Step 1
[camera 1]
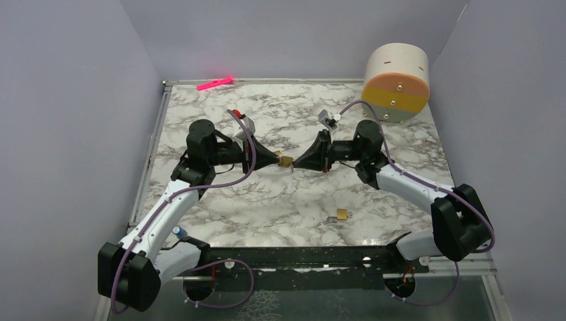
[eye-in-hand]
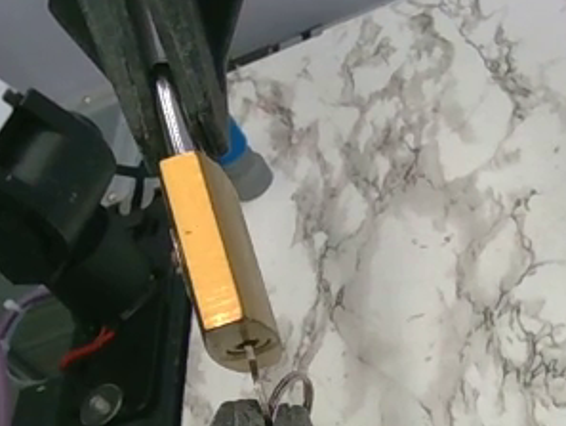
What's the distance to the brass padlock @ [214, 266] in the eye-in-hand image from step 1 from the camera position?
0.133 m

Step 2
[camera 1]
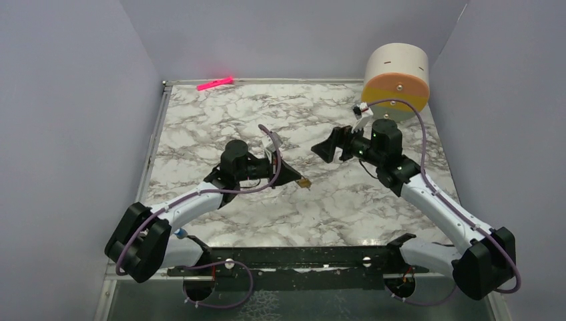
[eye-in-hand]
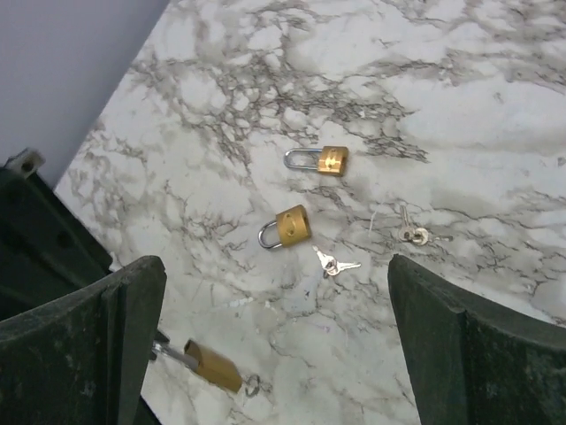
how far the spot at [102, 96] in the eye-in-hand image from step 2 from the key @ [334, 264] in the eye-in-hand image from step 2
0.584 m

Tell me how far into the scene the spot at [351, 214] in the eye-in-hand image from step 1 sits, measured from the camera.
0.520 m

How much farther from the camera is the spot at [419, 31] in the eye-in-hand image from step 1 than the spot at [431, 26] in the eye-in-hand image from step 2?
0.222 m

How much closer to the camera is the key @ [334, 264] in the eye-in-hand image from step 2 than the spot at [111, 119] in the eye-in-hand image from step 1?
0.372 m

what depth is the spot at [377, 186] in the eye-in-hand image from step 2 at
0.374 m

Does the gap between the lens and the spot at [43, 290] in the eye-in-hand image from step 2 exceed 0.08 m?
Yes

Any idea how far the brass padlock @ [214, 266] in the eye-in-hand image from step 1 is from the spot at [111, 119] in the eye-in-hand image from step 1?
0.632 m

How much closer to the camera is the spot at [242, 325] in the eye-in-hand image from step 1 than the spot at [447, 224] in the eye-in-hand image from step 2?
0.199 m

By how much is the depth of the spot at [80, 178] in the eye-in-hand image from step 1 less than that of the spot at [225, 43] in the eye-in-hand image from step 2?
0.077 m

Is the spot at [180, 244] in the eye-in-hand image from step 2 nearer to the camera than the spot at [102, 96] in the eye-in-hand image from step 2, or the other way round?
The spot at [180, 244] in the eye-in-hand image from step 2

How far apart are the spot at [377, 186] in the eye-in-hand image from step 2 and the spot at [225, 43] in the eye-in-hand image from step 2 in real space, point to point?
0.335 m

